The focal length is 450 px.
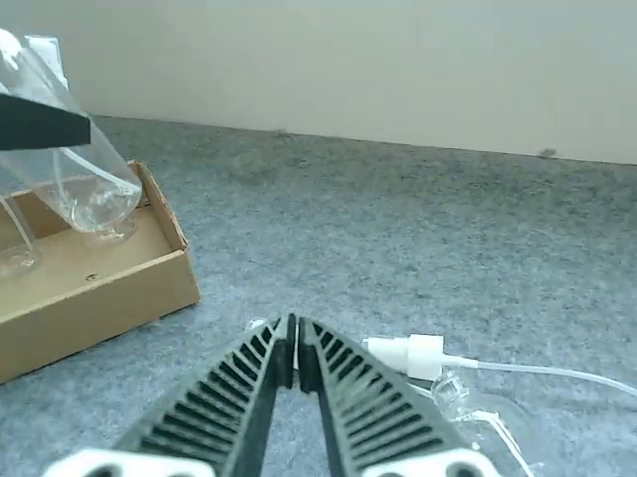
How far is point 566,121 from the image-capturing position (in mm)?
387

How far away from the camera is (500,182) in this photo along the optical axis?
1.241 feet

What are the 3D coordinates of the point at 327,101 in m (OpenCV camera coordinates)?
(-0.002, -0.139, 0.454)

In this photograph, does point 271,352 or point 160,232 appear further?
point 160,232

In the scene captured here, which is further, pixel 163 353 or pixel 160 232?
pixel 160 232

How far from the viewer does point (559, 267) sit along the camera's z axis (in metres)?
0.292

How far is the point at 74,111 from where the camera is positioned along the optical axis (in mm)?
190

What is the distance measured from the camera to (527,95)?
386 millimetres

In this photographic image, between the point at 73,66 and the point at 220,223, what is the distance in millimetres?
349

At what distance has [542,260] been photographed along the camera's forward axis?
0.979 feet

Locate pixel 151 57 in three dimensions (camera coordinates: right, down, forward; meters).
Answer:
(-0.197, -0.201, 0.497)

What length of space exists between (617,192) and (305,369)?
1.119 feet

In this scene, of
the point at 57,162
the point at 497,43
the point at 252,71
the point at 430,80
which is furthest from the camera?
the point at 252,71

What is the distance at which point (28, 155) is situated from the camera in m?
0.186

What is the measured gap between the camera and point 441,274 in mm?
294

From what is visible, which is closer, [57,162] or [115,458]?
[115,458]

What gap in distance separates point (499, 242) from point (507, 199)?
5.9cm

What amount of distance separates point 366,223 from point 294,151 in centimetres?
14.7

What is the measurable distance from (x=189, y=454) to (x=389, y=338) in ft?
0.613

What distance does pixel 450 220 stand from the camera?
1.122 ft

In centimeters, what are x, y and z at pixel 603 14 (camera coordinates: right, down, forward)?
(20.5, -16.8, 33.4)

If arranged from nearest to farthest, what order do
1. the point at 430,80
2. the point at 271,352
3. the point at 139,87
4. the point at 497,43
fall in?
the point at 271,352
the point at 497,43
the point at 430,80
the point at 139,87

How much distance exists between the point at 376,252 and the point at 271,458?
156mm
